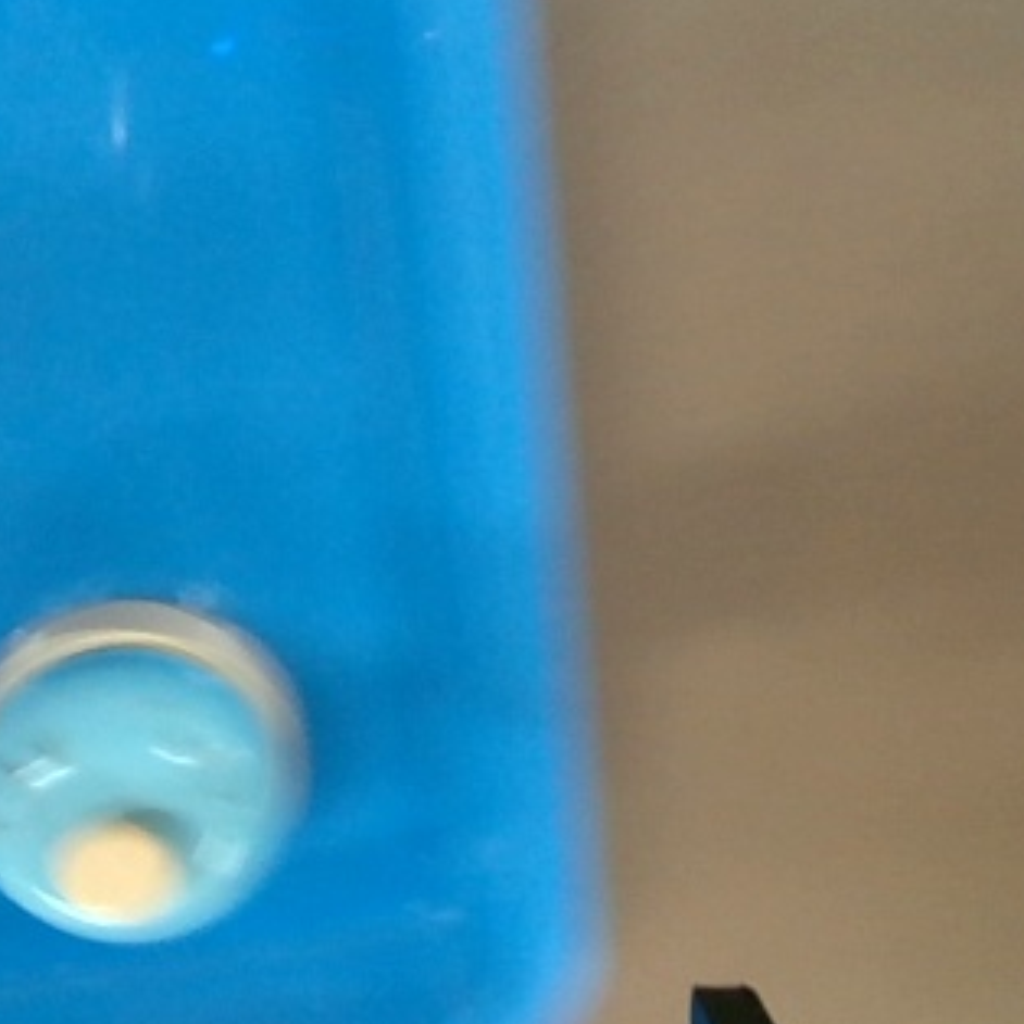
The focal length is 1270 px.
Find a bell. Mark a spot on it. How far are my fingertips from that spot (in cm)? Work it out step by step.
Where the fingertips would meet: at (319, 1015), depth ≈ 16.4 cm
Bell: at (128, 761), depth ≈ 22.6 cm
Ahead = object depth − fingertip depth = 22.6 − 16.4 = 6.2 cm
Right of the fingertips ≈ -3.8 cm
Down from the fingertips ≈ -2.3 cm
Distance = √(ahead² + right² + down²) = √(6.2² + (-3.8)² + (-2.3)²) = 7.6 cm
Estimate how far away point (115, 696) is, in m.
0.231
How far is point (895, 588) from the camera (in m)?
0.270
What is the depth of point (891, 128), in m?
0.231
